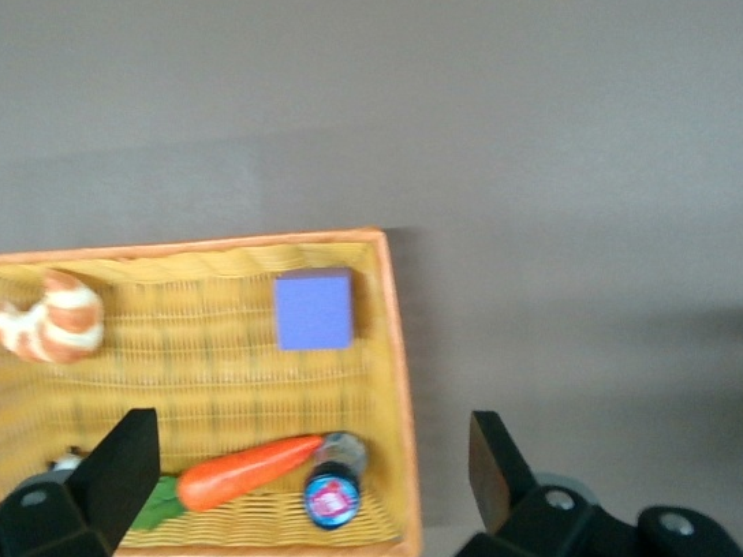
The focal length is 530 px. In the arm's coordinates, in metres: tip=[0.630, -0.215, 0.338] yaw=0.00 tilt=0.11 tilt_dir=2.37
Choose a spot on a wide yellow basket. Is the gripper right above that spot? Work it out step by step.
Wide yellow basket: pixel (189, 351)
Spot straight below the gripper: (364, 308)
Offset right in the picture ≈ -0.173 m
Offset up in the picture ≈ -0.044 m
Picture right, in the arm's axes = (cos(yaw), sin(yaw)) = (cos(0.00), sin(0.00)) = (1.000, 0.000)
Picture up, in the arm's axes = (-sin(yaw), cos(yaw)) = (0.000, 1.000)
Move = offset right * picture right + offset up * picture up = -0.173 * (1.000, 0.000) + (-0.044) * (0.000, 1.000) = (-0.173, -0.044) m
New position = tip + move = (0.630, -0.215) + (-0.173, -0.044) = (0.457, -0.259) m
Length of the move = sqrt((-0.173)^2 + (-0.044)^2) = 0.179 m
Lined up (within 0.02 m)? 0.179 >= 0.02, so no
